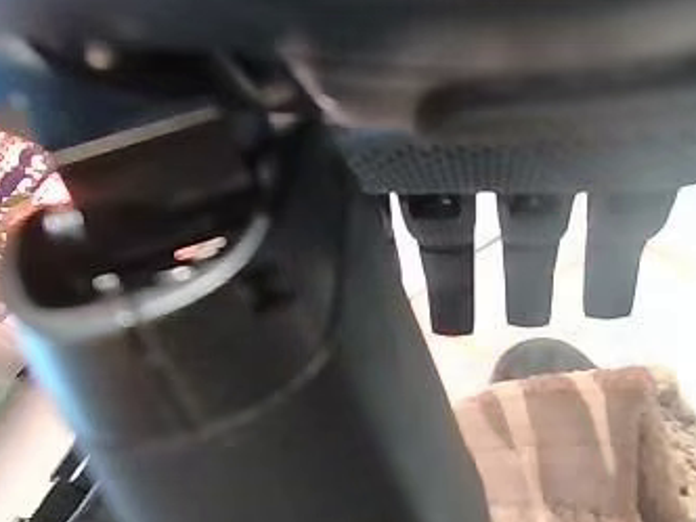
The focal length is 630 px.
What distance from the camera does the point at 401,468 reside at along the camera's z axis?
0.075m

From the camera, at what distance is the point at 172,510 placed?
0.070 meters

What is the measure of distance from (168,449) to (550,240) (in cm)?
6.2

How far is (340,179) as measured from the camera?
0.236ft

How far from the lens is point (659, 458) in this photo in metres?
0.196

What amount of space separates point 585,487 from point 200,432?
17.2cm

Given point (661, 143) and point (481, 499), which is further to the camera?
point (481, 499)

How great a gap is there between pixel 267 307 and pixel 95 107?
0.89 inches

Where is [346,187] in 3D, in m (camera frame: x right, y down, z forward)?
(0.000, -0.008, 0.073)

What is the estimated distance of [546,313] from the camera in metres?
0.117

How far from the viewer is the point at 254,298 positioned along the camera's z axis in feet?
0.209

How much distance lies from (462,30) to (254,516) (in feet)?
0.175

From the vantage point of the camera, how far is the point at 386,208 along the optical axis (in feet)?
0.265

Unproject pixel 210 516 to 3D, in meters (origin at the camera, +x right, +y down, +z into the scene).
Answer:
(-0.015, 0.028, 0.070)

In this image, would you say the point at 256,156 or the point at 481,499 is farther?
the point at 481,499

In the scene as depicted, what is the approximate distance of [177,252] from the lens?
0.220 ft

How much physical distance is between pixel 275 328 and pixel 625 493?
170 mm

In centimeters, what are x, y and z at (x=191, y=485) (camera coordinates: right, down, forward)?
(-1.6, 2.4, 6.8)

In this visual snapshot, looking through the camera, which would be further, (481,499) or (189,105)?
(481,499)

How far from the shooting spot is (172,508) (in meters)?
0.070
